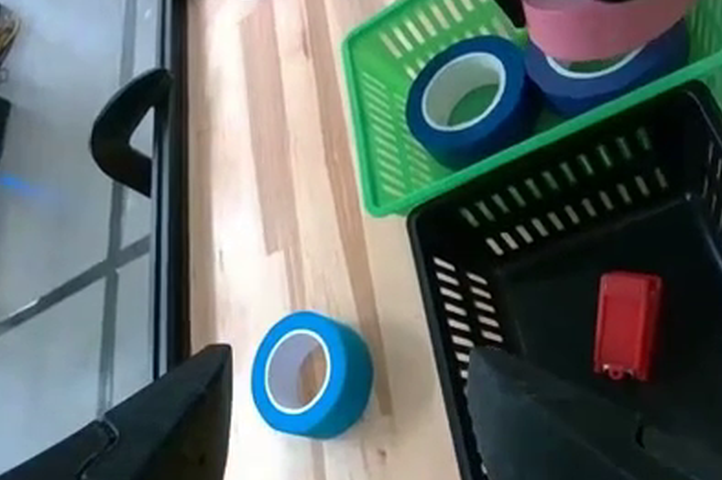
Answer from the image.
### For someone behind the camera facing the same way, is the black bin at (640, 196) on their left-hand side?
No

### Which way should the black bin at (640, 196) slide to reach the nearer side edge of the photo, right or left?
Right

